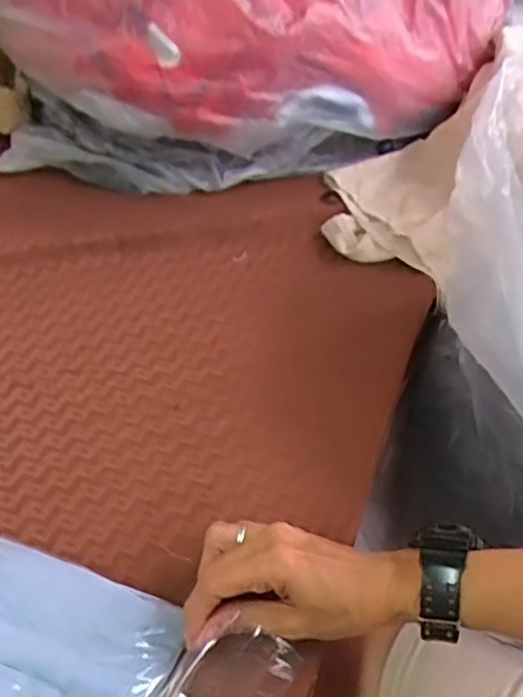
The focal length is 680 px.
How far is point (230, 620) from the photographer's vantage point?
40.5cm

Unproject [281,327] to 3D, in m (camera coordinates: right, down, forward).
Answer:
(0.019, -0.017, 0.635)

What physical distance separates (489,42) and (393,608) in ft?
2.18

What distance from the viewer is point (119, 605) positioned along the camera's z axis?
0.43 meters

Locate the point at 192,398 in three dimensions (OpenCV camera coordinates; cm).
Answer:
(-5.8, 4.3, 58.0)

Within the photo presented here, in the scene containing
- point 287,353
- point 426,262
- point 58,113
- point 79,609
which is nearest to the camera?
point 79,609

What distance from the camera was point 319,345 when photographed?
623 millimetres

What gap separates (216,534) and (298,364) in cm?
20.9

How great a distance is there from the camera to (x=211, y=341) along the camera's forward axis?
631 millimetres

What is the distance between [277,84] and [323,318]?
0.21 meters

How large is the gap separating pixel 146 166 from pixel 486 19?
1.344ft

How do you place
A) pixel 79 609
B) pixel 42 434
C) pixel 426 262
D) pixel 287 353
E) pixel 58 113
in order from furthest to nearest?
pixel 58 113 > pixel 426 262 > pixel 287 353 > pixel 42 434 > pixel 79 609

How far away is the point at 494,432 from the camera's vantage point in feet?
1.75

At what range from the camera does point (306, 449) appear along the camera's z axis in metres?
0.55

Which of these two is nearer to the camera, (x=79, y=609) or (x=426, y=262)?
(x=79, y=609)

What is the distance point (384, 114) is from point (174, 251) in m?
0.27

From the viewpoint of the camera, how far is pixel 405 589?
39.2cm

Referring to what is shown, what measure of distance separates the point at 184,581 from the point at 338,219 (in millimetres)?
407

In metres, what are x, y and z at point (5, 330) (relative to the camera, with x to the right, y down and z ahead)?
(-0.228, -0.013, 0.642)

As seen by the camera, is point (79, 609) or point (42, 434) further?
point (42, 434)

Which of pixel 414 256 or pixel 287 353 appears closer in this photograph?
pixel 287 353

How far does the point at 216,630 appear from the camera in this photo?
0.41 meters

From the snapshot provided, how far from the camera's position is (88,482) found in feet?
1.72
